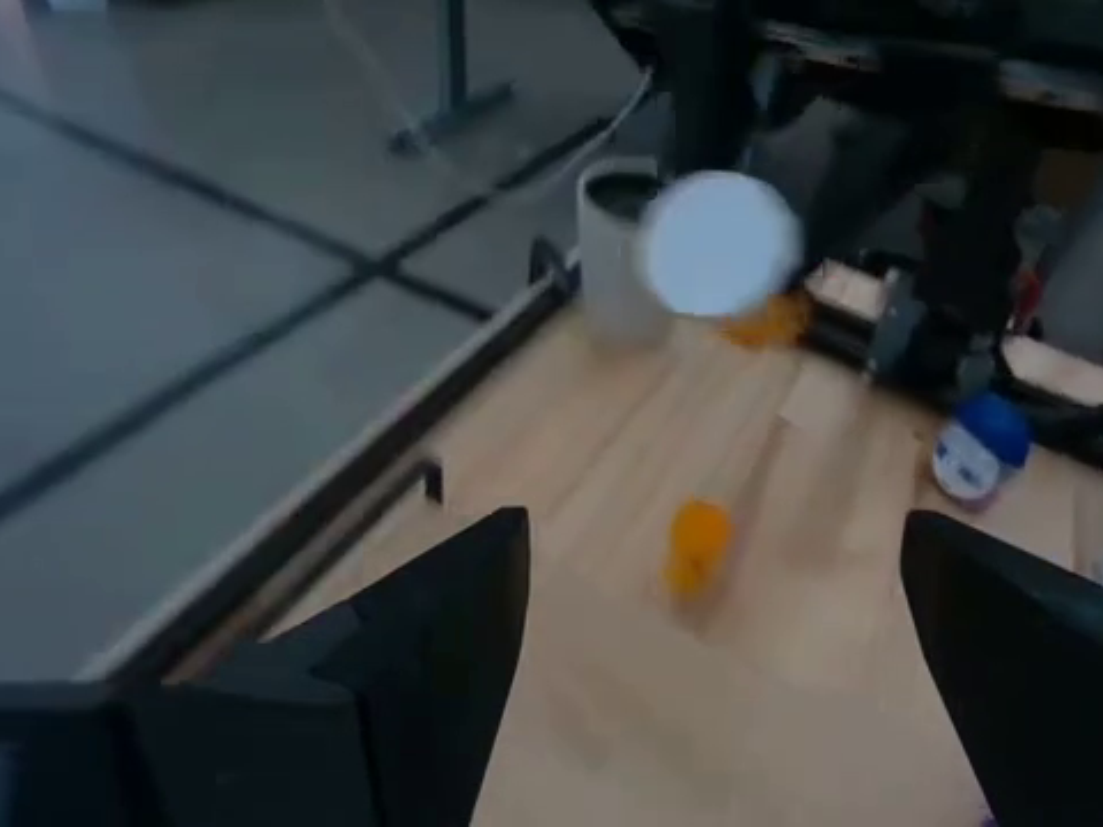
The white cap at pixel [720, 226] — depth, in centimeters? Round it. 22 centimetres
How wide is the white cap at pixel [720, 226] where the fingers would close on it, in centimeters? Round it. 5 centimetres
